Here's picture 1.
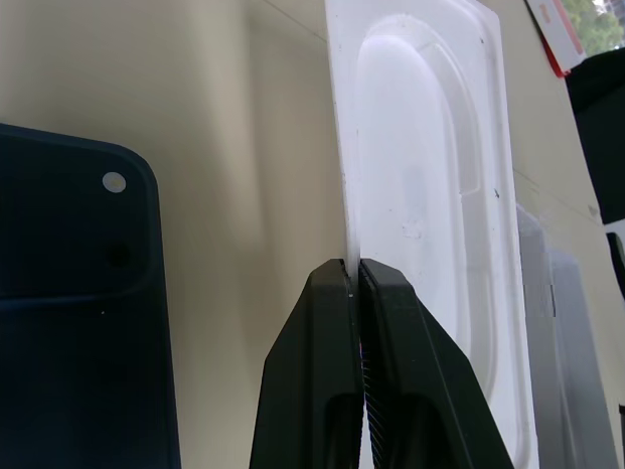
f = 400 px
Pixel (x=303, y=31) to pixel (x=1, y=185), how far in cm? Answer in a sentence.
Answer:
The distance is about 14.9 cm.
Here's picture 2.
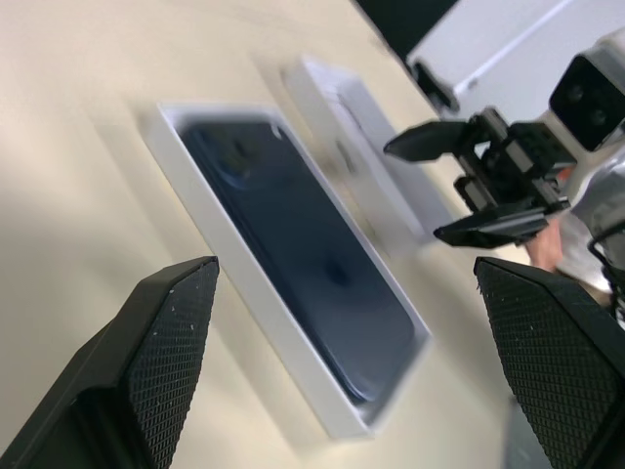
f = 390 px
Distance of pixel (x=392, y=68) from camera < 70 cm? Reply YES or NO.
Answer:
YES
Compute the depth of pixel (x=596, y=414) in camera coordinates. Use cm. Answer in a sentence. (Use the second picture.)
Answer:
The camera is 6.0 cm from pixel (x=596, y=414).
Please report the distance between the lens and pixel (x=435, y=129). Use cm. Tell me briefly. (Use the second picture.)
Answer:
Depth: 23.3 cm.
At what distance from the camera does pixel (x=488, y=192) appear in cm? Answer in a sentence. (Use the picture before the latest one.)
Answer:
I'd estimate 15.9 cm.
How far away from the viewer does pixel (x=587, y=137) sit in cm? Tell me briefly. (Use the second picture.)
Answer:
Roughly 20.4 cm from the viewpoint.
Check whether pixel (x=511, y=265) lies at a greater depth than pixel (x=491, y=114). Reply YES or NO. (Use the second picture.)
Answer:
NO
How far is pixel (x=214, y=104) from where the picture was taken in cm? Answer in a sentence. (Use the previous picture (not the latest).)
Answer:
Pixel (x=214, y=104) sits about 14.9 cm away.
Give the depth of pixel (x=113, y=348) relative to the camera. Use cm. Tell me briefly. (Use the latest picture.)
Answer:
About 6.1 cm from the camera.
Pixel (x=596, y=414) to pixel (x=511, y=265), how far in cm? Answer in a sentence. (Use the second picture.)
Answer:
The distance is about 3.9 cm.
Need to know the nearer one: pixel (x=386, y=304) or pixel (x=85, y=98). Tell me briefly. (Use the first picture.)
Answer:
Pixel (x=386, y=304), it seems.
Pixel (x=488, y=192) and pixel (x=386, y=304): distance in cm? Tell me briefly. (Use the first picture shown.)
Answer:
Roughly 10.8 cm in a straight line.
